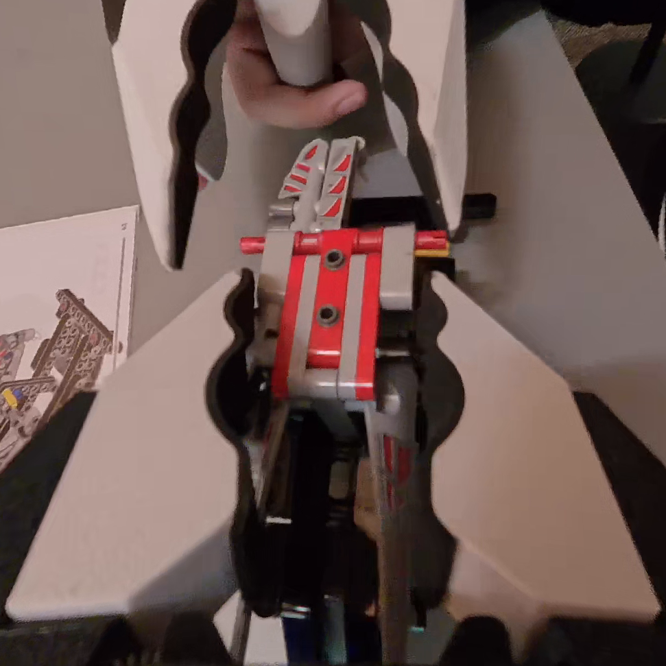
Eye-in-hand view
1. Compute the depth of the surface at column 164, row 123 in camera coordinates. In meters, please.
0.146 meters.
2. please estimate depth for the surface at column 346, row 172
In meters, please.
0.173 meters.
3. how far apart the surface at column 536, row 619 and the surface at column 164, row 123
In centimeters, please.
13.8 centimeters.
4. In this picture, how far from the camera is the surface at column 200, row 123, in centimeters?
16.0 centimeters.
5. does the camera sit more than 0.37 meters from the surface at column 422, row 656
No.
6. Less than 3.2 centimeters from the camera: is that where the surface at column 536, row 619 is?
No.
